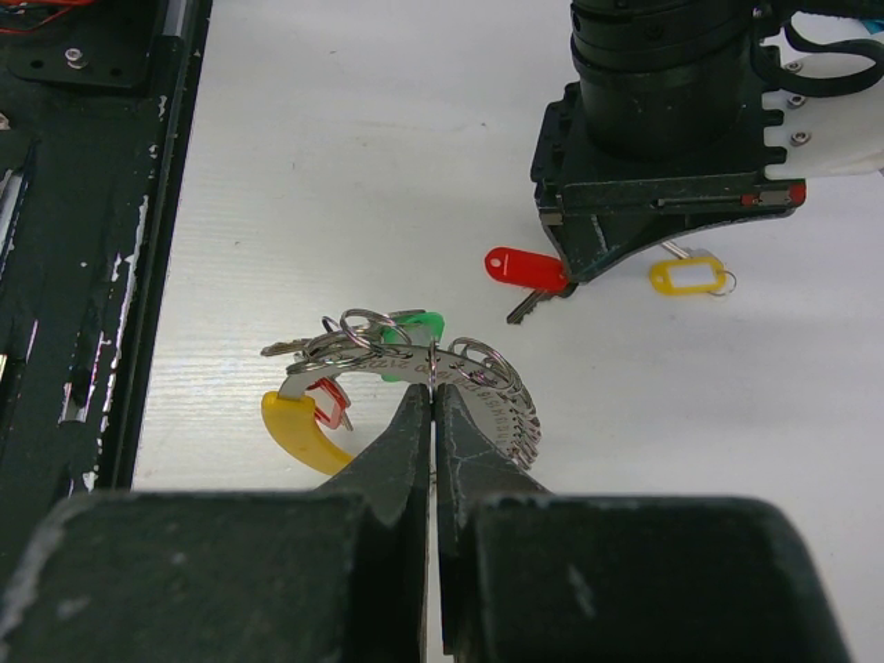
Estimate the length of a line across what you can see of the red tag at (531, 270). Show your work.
Actual size ≈ 4.6 cm
Edge pixels: (484, 260), (565, 278)
Size in the image = √((565 - 484)² + (278 - 260)²) = 83 px
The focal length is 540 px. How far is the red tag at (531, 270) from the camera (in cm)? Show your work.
Depth = focal length · actual size / size in the image = 540 · 4.6 / 83 = 29.9 cm
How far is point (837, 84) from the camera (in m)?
0.177
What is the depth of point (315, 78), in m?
0.336
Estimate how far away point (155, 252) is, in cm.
27.8
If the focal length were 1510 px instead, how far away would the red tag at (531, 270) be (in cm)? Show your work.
Depth = focal length · actual size / size in the image = 1510 · 4.6 / 83 = 83.7 cm
